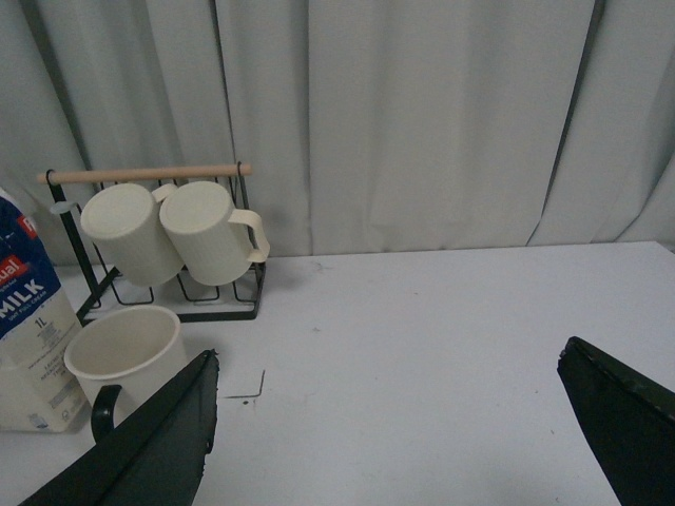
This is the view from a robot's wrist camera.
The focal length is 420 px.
The lateral offset of the milk at pixel (26, 317) from the gripper fingertips is 24.3 centimeters left.
Along its own axes, the gripper should go toward the cup at pixel (121, 353) by 21.3 centimeters left and 20.5 centimeters down.
Along the gripper's pointing direction, the cup at pixel (121, 353) lies ahead of the fingertips by 21.9 centimeters.
Projected onto the approach axis, the distance from the fingertips to the milk at pixel (26, 317) comes to 17.2 centimeters.
